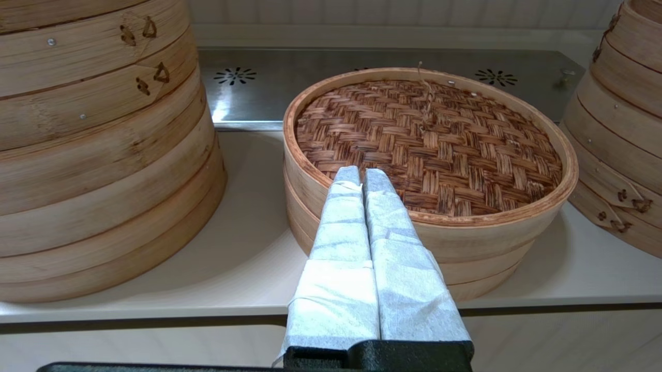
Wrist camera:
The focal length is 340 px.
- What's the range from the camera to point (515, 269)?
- approximately 0.328 m
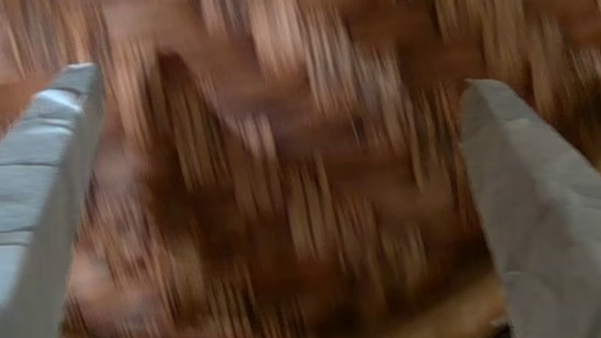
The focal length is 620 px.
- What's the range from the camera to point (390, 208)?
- approximately 0.179 m
